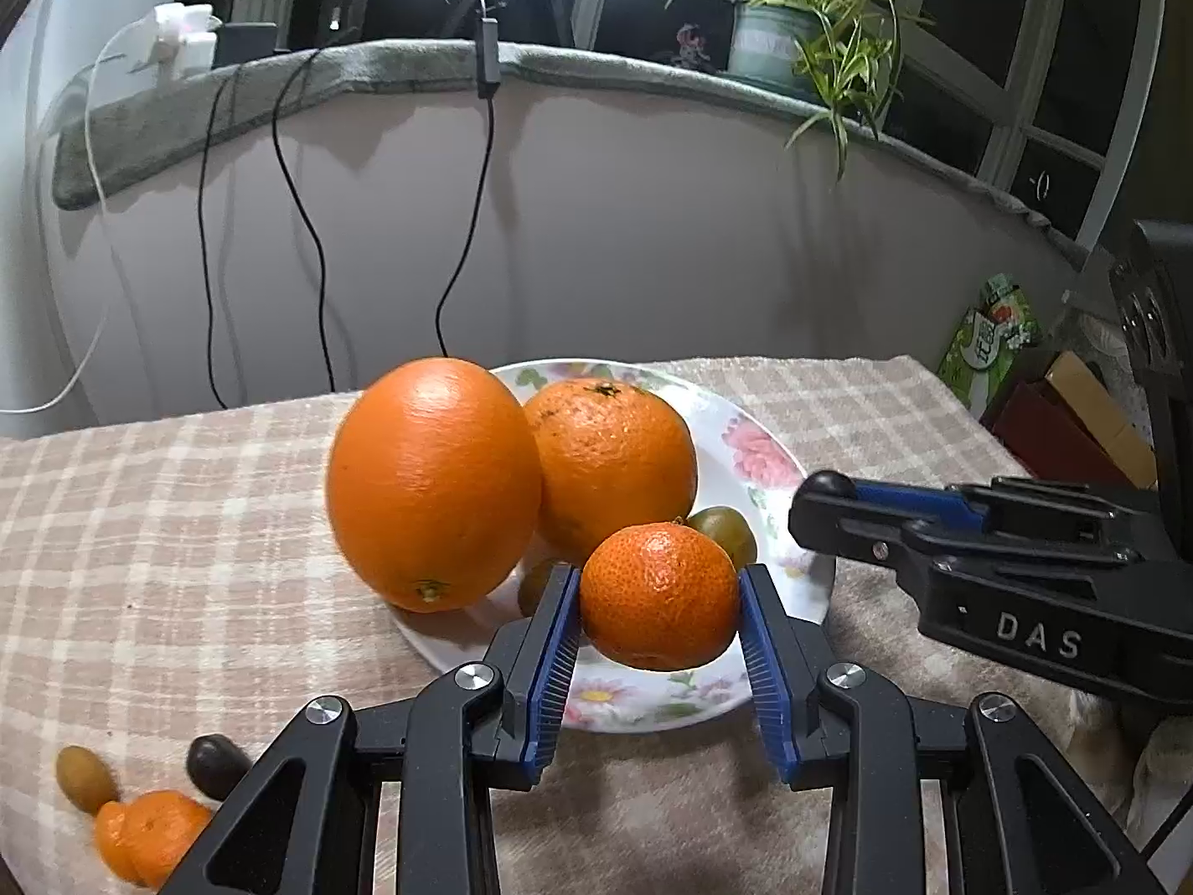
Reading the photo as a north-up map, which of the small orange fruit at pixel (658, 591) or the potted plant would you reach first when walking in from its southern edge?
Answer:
The small orange fruit.
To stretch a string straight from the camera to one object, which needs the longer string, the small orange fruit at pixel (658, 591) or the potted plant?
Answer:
The potted plant.
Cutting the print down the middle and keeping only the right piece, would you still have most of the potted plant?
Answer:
Yes.
